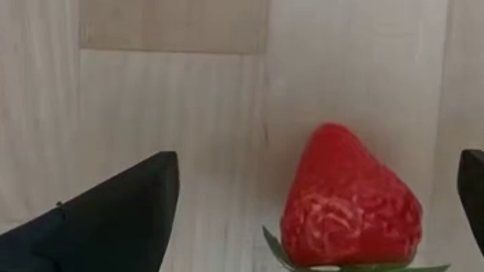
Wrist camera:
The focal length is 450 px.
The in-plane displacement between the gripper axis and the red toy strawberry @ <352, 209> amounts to 6 mm right and 0 mm down.
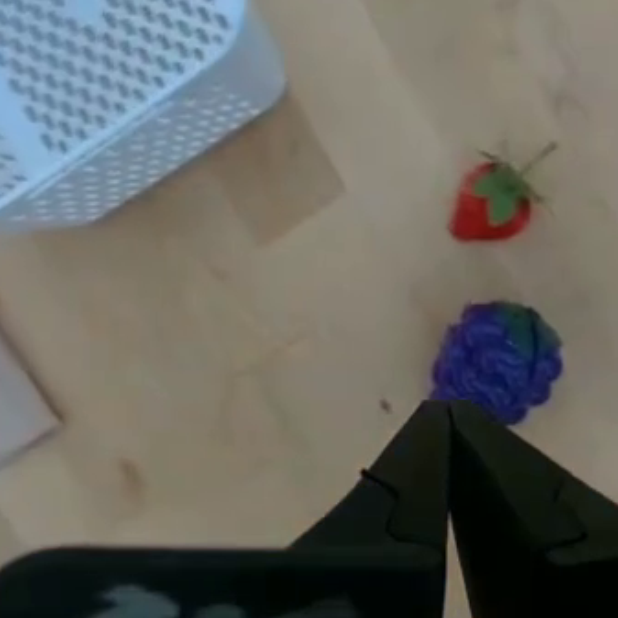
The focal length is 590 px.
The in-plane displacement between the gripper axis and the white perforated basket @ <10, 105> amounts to 184 mm left and 55 mm up.
